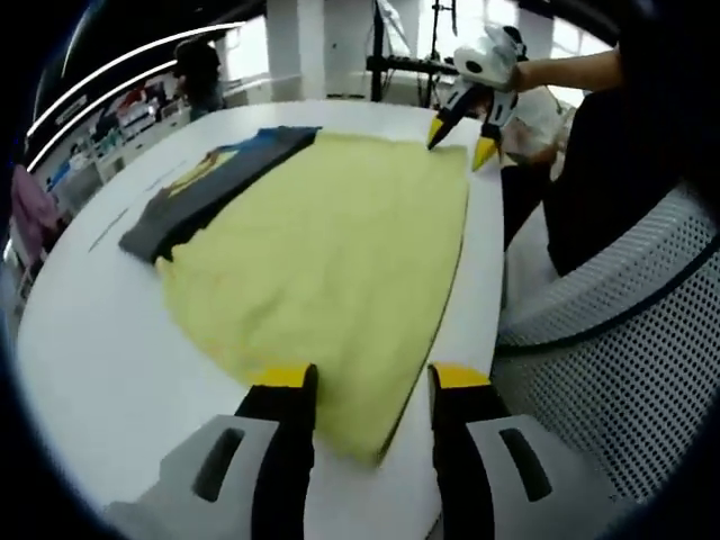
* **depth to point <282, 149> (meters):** 0.30
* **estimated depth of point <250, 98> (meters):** 2.00
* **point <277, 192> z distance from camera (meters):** 0.23
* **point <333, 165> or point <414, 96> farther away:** point <414, 96>
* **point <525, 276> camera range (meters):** 0.18
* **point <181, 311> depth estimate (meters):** 0.13
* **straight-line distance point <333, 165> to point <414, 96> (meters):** 2.01
